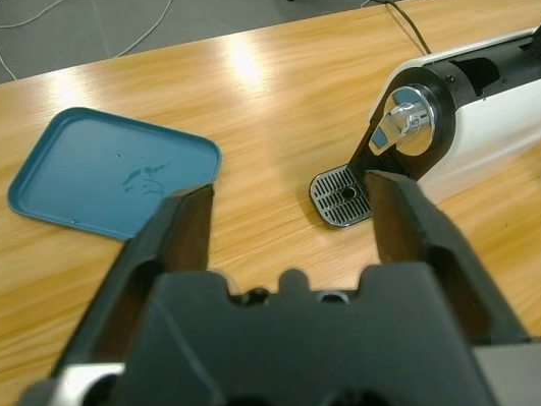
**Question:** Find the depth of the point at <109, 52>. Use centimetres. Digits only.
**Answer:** 147.2

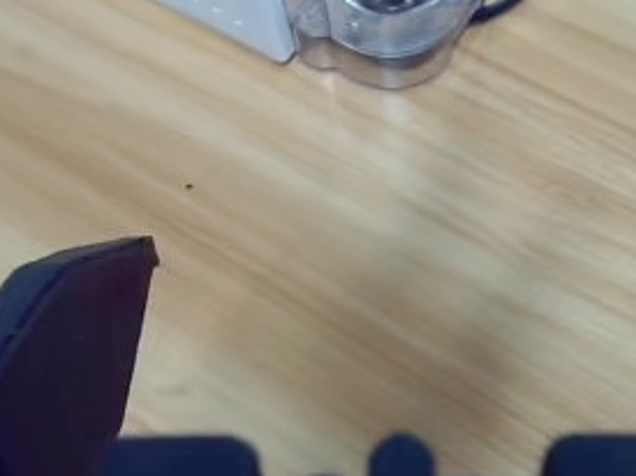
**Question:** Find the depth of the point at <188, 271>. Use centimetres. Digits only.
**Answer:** 30.6

